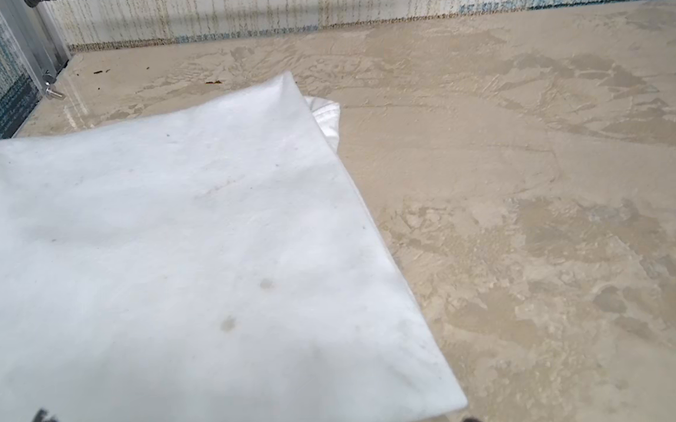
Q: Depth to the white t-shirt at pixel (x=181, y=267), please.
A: around 17.7 cm
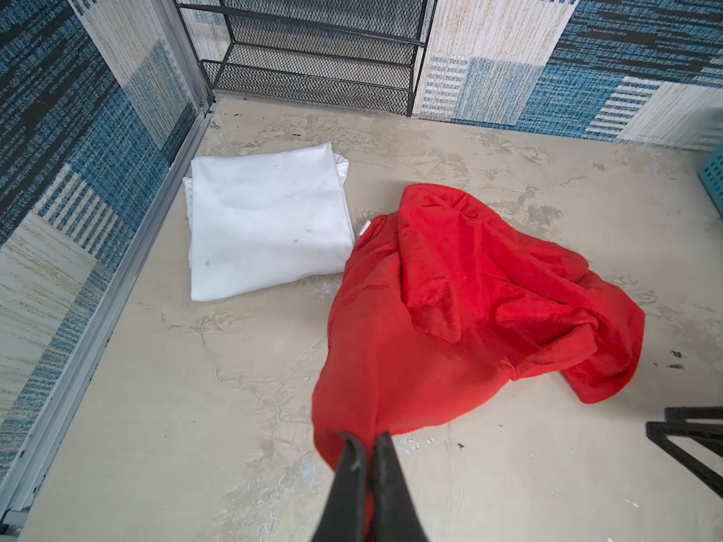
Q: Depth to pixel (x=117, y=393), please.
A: around 36.0 cm
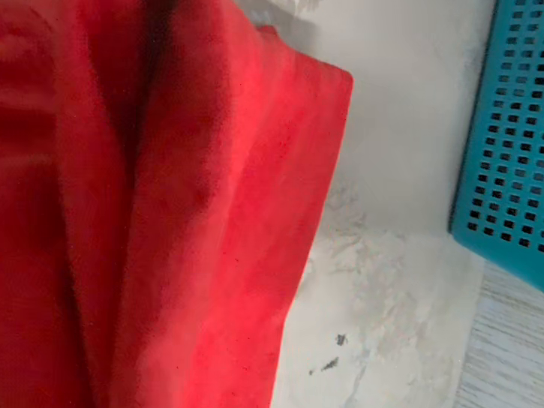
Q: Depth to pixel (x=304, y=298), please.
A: around 35.1 cm
